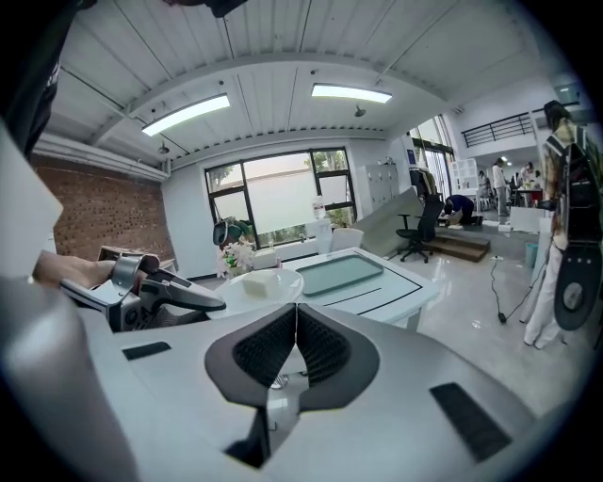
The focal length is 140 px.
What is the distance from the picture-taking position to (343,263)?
68.5 centimetres

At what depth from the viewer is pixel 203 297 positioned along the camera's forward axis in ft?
0.50

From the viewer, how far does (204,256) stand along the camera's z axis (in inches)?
119.79

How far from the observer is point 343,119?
249.5 centimetres

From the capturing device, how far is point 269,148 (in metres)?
2.89

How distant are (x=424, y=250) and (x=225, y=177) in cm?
460.4

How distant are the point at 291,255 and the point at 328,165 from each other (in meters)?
2.49

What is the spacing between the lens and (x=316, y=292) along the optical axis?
0.46 m

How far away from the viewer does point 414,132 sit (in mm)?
3465

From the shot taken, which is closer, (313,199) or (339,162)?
(313,199)

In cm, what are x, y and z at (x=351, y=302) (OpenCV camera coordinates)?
(15.9, 19.9, 39.1)

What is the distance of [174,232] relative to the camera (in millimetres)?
2812

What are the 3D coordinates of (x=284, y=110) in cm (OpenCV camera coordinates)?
(-26.5, -223.5, 201.9)

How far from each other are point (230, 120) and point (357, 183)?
3.05 metres

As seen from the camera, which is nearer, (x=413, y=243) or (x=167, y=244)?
(x=413, y=243)

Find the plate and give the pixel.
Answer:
(274, 281)

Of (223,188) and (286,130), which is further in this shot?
(223,188)

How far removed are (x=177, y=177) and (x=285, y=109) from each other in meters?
2.86

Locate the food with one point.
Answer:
[252,283]
